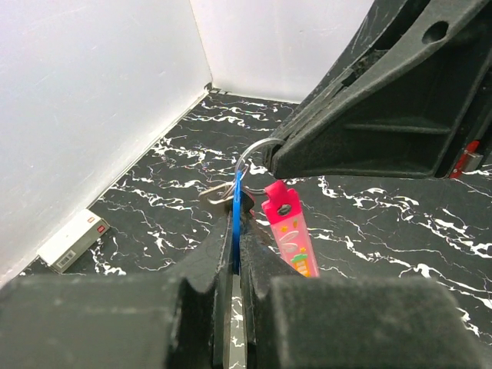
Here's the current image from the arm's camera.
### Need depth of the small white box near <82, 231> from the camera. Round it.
54 cm.

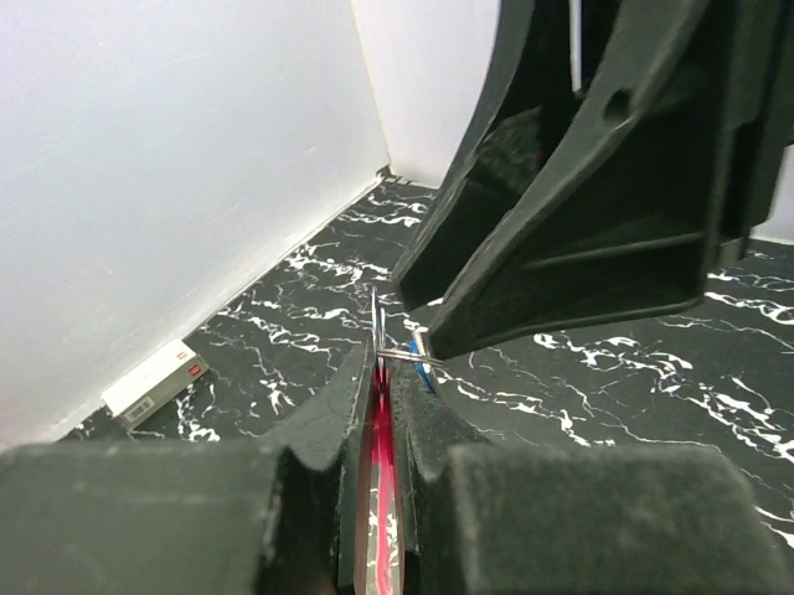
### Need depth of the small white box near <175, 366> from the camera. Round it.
59 cm.

